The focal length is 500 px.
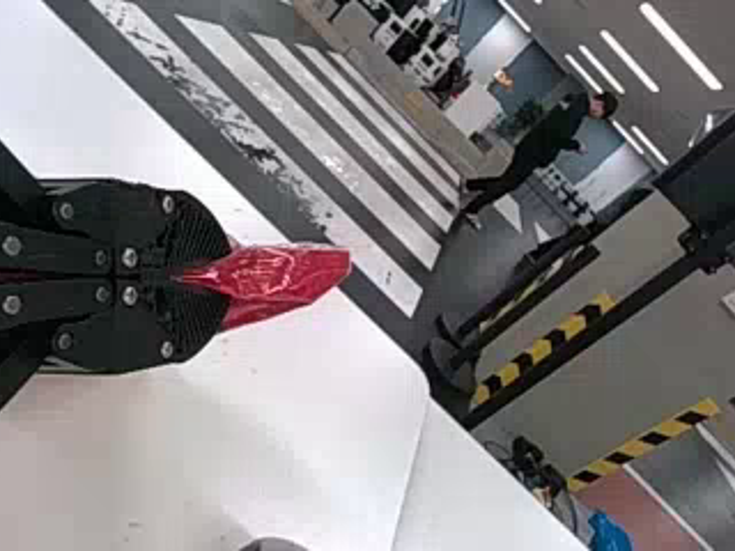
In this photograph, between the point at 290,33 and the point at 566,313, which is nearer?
the point at 566,313

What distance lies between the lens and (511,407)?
95.35 inches

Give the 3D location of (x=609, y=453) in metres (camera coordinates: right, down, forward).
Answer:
(1.145, 0.842, 2.309)

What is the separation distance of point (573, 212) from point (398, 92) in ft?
26.67

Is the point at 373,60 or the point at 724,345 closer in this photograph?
the point at 724,345

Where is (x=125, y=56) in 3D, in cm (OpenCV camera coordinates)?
(-110.7, -100.5, 230.0)

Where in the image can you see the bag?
(281, 276)

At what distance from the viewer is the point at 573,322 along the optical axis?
218.8cm

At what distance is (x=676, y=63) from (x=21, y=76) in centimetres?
701.2

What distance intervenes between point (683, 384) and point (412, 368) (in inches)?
80.20

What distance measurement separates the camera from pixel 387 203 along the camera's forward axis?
3.52 meters

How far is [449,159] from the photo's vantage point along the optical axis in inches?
253.48

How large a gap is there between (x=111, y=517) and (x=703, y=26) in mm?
5823

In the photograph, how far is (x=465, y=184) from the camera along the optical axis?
19.631 ft

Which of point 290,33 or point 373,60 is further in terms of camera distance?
point 373,60

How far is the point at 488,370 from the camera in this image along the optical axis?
2479mm

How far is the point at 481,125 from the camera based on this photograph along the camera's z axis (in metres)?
8.53

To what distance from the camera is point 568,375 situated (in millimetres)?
2284
